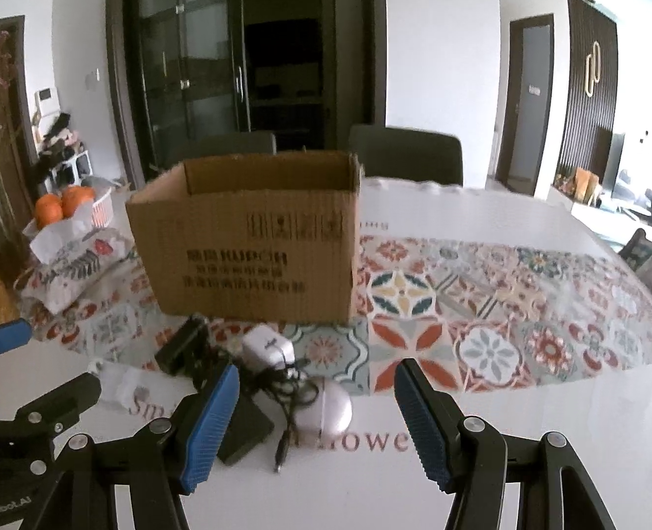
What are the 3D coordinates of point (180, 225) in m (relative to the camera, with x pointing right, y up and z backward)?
(-0.133, 0.038, -0.254)

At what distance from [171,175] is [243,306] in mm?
191

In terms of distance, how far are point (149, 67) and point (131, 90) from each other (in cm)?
18.6

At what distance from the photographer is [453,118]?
1.315 meters

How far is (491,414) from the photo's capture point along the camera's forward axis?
0.728 ft

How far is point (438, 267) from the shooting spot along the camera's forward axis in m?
0.413

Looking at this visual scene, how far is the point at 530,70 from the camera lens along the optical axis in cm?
233.9

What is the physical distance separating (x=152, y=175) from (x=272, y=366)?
1906mm

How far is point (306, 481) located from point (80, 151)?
2162mm

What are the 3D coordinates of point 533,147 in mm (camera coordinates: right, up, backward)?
(2273, 1334, -2579)

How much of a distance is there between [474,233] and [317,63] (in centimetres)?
141.9

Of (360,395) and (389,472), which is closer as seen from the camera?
(389,472)

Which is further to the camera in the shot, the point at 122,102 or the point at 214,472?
the point at 122,102

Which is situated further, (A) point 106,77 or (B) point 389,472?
(A) point 106,77

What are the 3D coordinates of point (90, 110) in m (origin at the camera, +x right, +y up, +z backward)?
(-1.461, 1.017, -1.295)

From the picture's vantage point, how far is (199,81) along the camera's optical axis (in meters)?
1.362

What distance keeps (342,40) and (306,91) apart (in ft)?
1.209

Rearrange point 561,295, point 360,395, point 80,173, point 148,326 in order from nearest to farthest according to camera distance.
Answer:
point 360,395, point 148,326, point 561,295, point 80,173

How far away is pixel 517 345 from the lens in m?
0.287

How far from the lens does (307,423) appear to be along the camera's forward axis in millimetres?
204

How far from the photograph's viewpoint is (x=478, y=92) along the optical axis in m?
1.215

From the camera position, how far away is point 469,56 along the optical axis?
1111mm

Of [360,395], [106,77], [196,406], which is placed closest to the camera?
[196,406]
